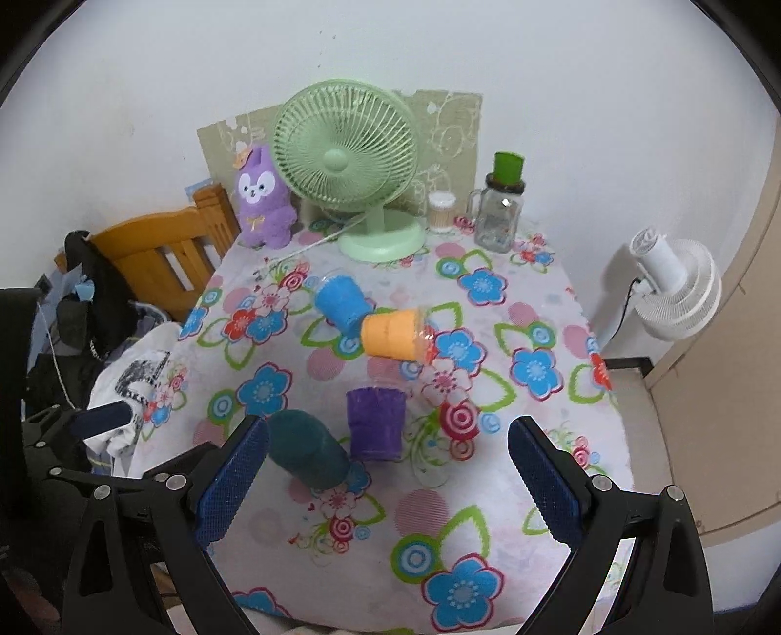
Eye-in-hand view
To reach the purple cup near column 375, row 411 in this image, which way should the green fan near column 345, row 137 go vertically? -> down
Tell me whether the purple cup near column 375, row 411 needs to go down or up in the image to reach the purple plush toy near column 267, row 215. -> up
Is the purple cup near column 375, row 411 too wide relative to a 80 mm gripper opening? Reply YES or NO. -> NO
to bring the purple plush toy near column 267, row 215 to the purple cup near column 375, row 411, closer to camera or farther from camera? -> closer
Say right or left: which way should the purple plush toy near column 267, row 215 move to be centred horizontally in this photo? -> right
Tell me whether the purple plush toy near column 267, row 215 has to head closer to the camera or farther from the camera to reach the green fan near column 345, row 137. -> closer
